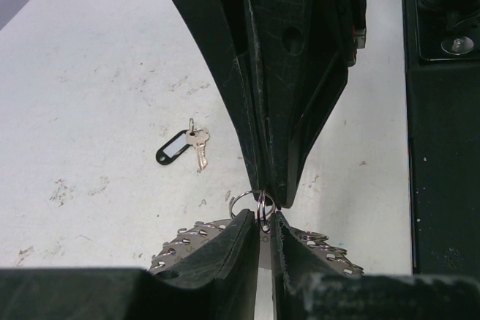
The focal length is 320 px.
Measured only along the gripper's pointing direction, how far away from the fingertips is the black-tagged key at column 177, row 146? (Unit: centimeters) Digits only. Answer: 16
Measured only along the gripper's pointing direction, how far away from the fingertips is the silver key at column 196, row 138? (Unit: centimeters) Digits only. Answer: 16
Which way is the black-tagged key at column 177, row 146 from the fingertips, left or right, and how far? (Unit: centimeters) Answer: 10 to the left
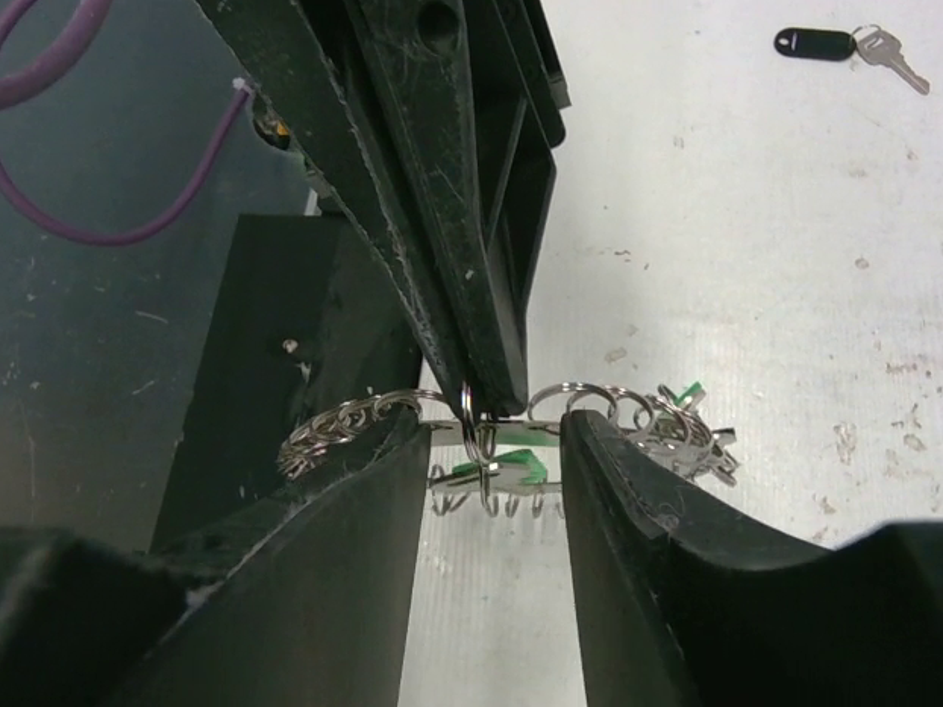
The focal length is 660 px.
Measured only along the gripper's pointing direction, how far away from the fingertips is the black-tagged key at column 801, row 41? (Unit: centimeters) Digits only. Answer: 33
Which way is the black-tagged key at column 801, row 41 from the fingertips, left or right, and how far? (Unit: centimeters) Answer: 19 to the right
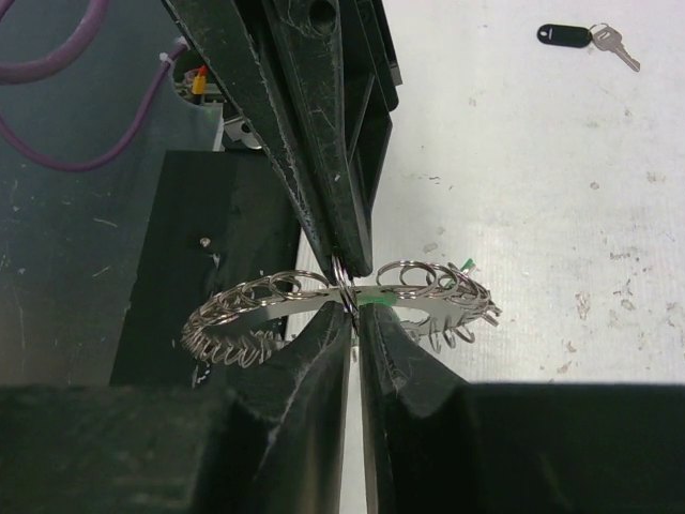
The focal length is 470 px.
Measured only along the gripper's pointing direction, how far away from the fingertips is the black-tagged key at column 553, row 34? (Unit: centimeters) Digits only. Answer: 35
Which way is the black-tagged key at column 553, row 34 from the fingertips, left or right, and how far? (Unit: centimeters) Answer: 18 to the right
